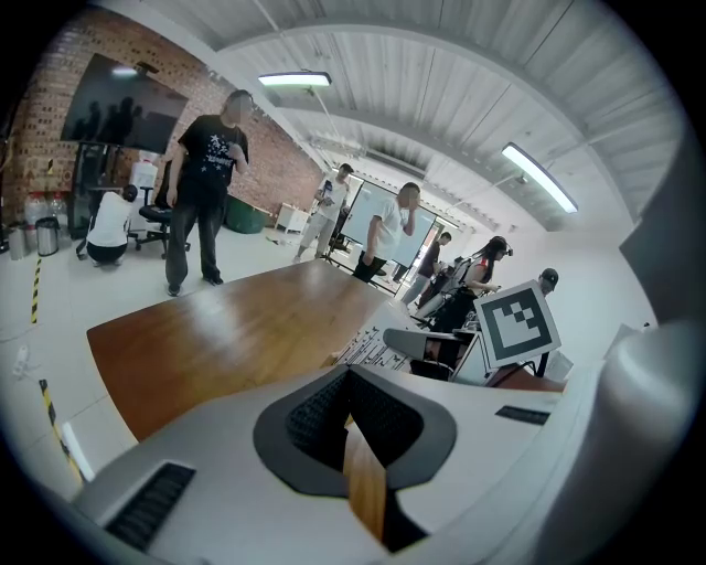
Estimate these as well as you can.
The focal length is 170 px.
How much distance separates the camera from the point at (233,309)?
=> about 1.0 feet
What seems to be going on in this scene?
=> People standing and working around a room
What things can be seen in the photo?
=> A wooden table, several people, a wall-mounted screen, a whiteboard, an office chair, ceiling lights, a black-and-white square marker and part of a pale gripper are in view.
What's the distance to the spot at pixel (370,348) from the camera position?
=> about 0.8 feet
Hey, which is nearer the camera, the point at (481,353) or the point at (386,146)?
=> the point at (481,353)
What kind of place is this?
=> A workshop or lab-like indoor room
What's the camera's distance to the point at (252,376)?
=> about 0.7 feet
